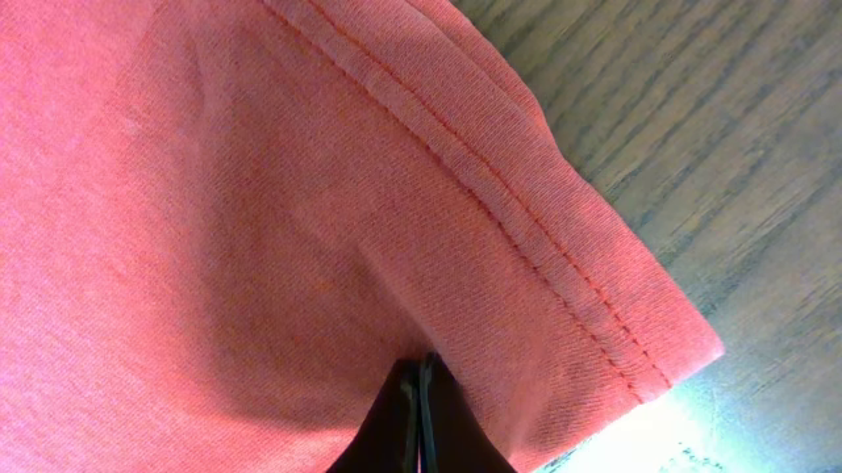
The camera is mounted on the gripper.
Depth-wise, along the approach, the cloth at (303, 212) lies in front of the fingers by 0.012 meters.
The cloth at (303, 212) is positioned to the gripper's left.
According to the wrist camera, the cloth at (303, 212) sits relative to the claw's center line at 0.038 meters up.
